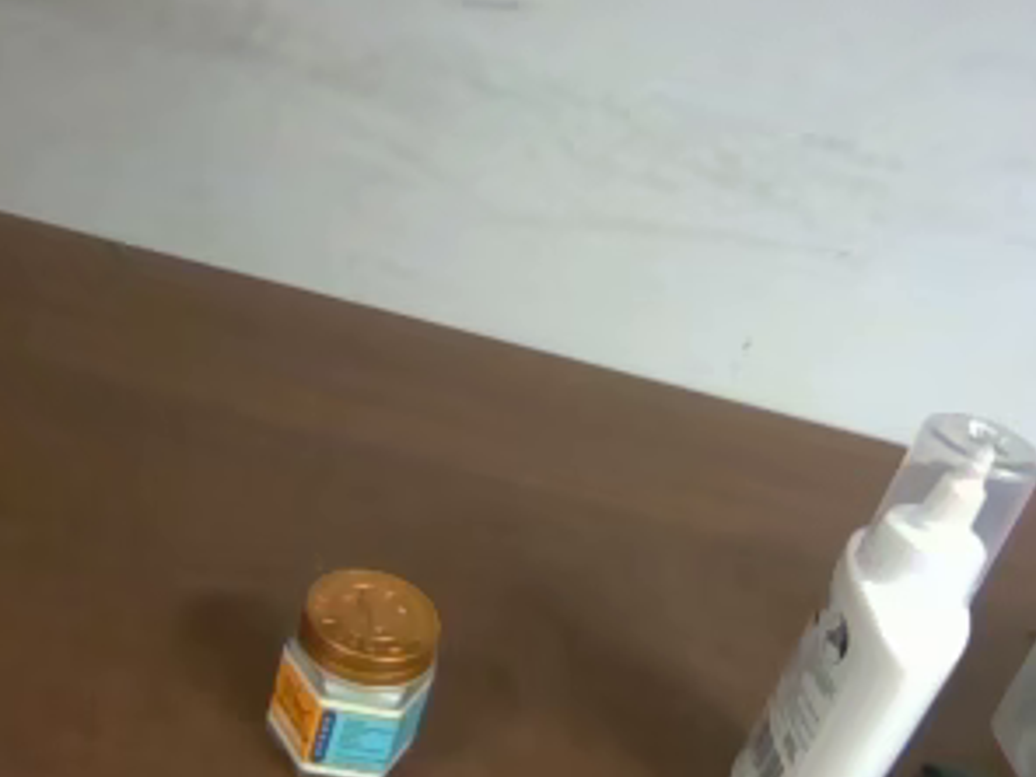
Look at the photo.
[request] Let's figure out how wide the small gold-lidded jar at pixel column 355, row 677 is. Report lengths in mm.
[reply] Approx. 40 mm.
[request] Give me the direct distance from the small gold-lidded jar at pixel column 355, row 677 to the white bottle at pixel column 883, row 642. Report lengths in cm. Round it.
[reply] Approx. 13 cm.
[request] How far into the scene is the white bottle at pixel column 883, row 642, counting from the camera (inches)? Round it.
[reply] Approx. 11 in.
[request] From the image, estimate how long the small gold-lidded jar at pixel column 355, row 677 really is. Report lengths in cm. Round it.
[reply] Approx. 6 cm.
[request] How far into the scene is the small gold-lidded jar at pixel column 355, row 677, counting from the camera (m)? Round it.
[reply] Approx. 0.30 m.
